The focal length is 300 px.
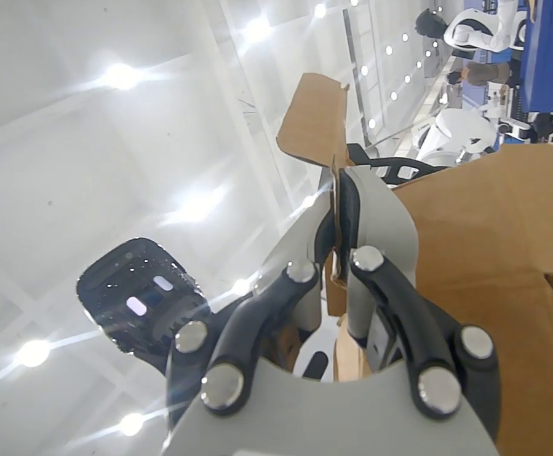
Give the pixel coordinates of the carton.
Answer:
(509, 276)

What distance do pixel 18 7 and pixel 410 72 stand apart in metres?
7.08

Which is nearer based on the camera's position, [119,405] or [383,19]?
[119,405]

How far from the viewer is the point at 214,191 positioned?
170.12 inches

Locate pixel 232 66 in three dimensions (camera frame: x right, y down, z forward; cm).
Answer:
(-63.8, -238.9, 420.5)

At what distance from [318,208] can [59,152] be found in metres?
4.00

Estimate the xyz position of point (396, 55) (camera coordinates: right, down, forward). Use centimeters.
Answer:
(284.2, -409.1, 618.8)

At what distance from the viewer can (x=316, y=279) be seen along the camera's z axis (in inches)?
3.30

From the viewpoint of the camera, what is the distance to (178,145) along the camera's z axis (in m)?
3.96

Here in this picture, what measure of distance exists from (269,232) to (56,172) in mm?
2807

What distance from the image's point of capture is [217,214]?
4.38 metres

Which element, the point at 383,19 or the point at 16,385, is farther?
the point at 383,19

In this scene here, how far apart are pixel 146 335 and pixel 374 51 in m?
7.08

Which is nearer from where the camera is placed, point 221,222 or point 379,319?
point 379,319

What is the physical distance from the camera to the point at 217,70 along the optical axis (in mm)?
4057

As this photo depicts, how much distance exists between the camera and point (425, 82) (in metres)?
6.40

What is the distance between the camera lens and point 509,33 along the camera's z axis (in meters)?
1.50

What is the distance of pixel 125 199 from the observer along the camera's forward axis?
372.0 cm
